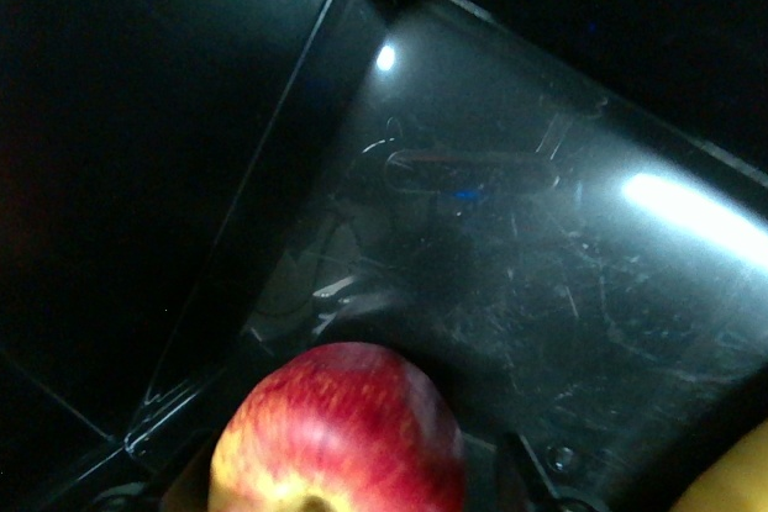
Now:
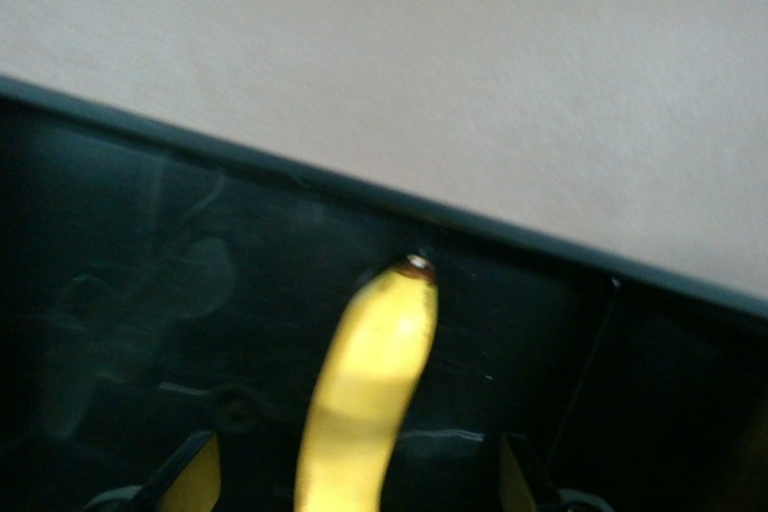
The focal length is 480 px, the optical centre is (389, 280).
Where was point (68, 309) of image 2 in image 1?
[409, 272]
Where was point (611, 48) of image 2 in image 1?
out of view
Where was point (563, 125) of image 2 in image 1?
out of view
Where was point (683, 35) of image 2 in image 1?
out of view
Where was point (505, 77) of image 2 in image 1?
out of view
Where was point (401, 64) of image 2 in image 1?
out of view
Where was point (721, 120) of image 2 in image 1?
out of view
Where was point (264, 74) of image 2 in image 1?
out of view
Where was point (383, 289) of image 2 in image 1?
out of view
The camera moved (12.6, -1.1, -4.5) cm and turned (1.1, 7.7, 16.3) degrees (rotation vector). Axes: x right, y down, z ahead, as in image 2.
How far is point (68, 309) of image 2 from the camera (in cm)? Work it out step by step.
Match in image 1: (409, 272)
Lens distortion: small
Without the rotation = (409, 272) rotated by (-1.1, -7.7, -16.3) degrees = (343, 285)
Parallax in x = 343 - 68 = 275 px
Pixels from centre = 343 - 389 = -46 px
Depth = (focal length × move right - pixels from centre × move ahead) / parallax = (480 × 12.6 - (-46) × (-4.5)) / 275 = (6048 - 207) / 275 = 5841 / 275 = 21.2 cm
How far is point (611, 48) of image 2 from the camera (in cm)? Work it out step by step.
Match in image 1: out of view, so can't triangulate
Estimated depth ≈ 18.9 cm
